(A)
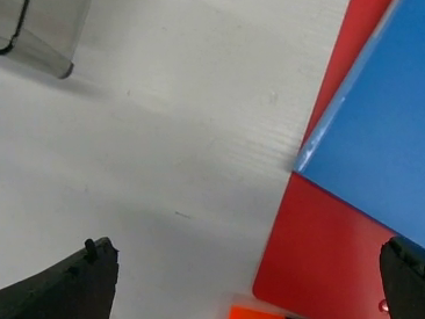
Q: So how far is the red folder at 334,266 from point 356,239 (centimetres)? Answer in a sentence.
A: I'd say 1.9 centimetres.
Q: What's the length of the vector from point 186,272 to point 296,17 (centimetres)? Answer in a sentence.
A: I get 16.5 centimetres.
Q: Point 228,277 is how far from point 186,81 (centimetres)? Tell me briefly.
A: Just about 11.9 centimetres.
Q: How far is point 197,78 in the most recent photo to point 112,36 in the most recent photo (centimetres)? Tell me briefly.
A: About 6.0 centimetres apart.
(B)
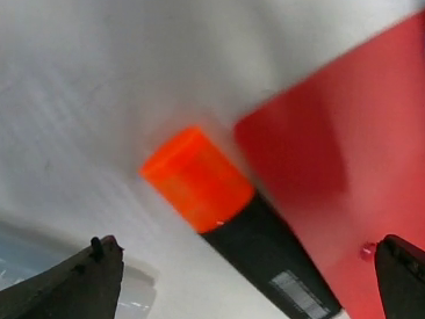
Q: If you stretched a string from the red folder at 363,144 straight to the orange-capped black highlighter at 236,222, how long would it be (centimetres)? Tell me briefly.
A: Straight line: 5.5 centimetres.
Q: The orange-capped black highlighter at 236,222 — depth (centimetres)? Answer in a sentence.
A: It's roughly 16.1 centimetres from the lens.
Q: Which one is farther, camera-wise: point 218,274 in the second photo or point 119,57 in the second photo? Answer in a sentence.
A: Point 218,274 in the second photo is more distant.
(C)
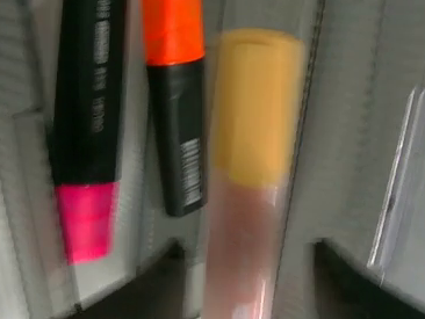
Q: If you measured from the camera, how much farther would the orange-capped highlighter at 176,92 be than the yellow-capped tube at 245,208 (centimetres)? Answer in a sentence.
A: It's 5.5 centimetres farther away.
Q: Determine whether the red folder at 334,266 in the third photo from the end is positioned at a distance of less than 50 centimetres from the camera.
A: yep
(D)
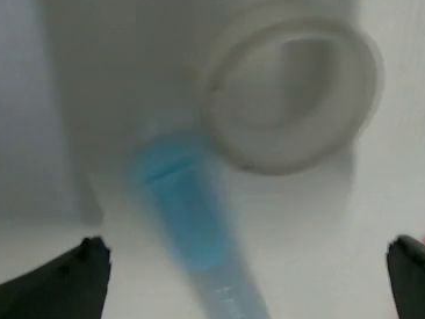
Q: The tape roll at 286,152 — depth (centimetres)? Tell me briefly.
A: Approximately 15.6 centimetres.
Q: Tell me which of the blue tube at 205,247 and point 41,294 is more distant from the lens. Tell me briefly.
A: The blue tube at 205,247, by depth.
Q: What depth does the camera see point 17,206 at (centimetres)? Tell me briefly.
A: Approximately 15.0 centimetres.
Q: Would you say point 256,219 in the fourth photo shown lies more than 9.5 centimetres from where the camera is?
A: yep
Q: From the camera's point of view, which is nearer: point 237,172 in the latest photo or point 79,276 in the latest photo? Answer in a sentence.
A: I'd say point 79,276 in the latest photo.
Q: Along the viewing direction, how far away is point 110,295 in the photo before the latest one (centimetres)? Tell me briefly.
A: About 9.8 centimetres from the camera.
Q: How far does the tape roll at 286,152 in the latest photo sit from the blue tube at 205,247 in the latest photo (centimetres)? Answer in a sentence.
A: That's roughly 4.8 centimetres.
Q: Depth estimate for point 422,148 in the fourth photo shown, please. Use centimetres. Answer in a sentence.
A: Point 422,148 in the fourth photo shown sits about 16.5 centimetres away.
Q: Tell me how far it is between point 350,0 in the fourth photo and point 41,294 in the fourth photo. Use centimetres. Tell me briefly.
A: ~11.3 centimetres
